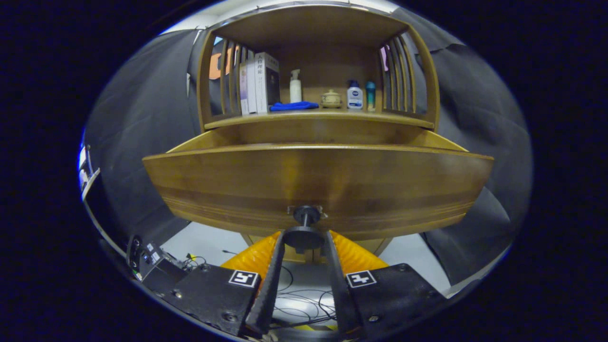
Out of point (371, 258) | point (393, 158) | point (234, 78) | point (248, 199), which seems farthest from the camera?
point (234, 78)

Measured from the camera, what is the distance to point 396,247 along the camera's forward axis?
0.472 meters

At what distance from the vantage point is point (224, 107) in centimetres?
36.2

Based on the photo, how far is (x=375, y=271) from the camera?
0.206 feet

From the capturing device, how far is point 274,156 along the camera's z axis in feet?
0.423

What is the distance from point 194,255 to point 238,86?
77.9cm

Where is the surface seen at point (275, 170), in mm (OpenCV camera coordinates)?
(-29, -3, 135)

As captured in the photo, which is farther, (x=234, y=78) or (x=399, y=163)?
(x=234, y=78)

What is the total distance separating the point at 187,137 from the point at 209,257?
37.24 inches

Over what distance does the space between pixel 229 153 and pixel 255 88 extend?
1.352 feet

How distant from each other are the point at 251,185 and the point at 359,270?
128mm

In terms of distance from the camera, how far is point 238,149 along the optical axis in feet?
0.420

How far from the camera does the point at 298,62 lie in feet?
1.480

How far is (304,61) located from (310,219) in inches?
25.15

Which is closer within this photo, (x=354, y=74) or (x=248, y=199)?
(x=248, y=199)

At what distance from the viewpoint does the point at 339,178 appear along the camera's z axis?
0.447 ft

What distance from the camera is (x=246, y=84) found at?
0.392m

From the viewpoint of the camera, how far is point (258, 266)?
3.18 inches

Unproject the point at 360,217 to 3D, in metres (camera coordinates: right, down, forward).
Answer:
(0.059, 0.057, 0.158)

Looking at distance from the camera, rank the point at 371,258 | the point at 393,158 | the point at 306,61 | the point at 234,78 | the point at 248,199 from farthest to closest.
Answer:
the point at 306,61 > the point at 234,78 > the point at 248,199 > the point at 393,158 > the point at 371,258

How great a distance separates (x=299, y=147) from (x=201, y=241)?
72.9 centimetres

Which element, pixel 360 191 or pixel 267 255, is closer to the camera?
pixel 267 255

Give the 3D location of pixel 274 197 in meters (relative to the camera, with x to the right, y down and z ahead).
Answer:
(-0.034, 0.029, 0.151)
